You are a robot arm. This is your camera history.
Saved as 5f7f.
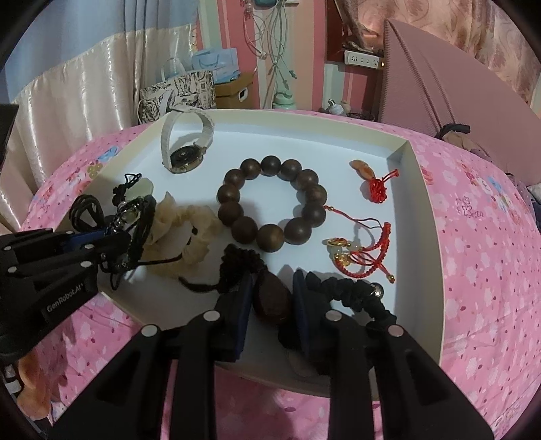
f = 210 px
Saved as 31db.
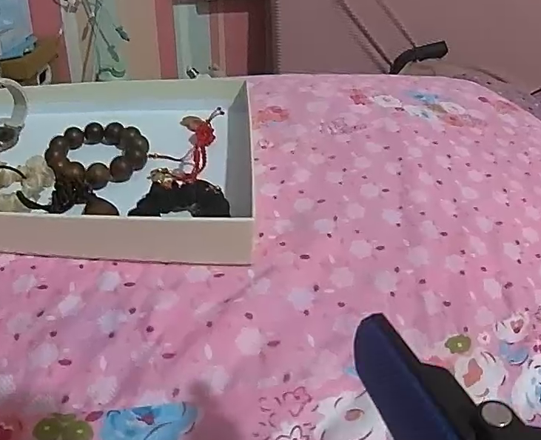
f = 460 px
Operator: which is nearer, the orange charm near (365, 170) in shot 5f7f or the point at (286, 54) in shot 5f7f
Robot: orange charm near (365, 170) in shot 5f7f
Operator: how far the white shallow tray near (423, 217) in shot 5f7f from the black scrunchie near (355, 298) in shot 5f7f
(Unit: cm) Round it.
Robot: 9
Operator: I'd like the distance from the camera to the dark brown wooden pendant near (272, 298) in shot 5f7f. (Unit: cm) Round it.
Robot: 12
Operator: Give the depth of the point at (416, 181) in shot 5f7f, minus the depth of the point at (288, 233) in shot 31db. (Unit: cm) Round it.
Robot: -14
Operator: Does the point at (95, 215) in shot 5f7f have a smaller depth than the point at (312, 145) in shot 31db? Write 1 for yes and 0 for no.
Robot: 1
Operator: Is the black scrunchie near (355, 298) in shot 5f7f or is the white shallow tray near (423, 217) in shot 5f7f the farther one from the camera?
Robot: white shallow tray
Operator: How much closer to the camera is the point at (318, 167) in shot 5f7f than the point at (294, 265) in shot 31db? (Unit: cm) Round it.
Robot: 7
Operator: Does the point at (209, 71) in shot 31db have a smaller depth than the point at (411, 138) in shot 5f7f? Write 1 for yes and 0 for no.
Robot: 0
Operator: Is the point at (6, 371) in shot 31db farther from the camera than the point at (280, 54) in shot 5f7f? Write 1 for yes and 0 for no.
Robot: 0
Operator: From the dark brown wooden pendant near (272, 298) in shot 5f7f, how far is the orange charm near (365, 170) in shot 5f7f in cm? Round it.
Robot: 15
